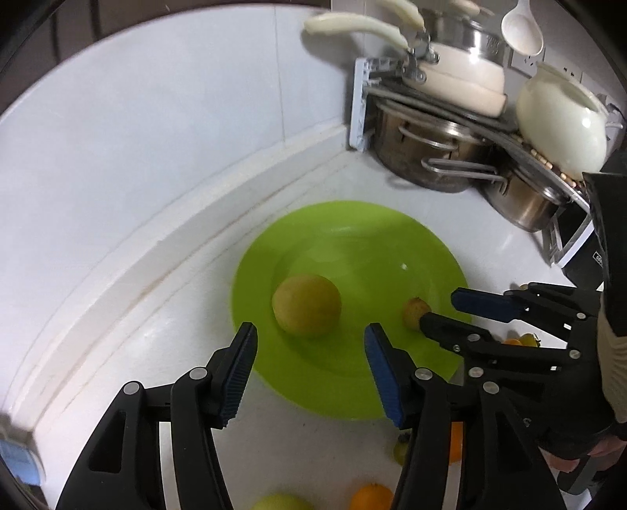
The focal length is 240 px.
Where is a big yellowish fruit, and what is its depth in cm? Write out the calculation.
Location: (307, 305)
Edges: (271, 305), (341, 305)
Size in pixels = 341 - 271 = 70 px
Physical size: about 5.3 cm
Depth = focal length * physical size / size in pixels = 240 * 5.3 / 70 = 18.2 cm
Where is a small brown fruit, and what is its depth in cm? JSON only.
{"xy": [414, 314], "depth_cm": 18.4}
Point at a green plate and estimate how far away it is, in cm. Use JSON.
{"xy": [353, 243], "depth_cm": 25.4}
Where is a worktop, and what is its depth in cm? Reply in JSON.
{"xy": [314, 443], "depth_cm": 14.7}
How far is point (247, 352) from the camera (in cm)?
10.2
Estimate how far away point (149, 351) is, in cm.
18.7
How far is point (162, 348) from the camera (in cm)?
19.1
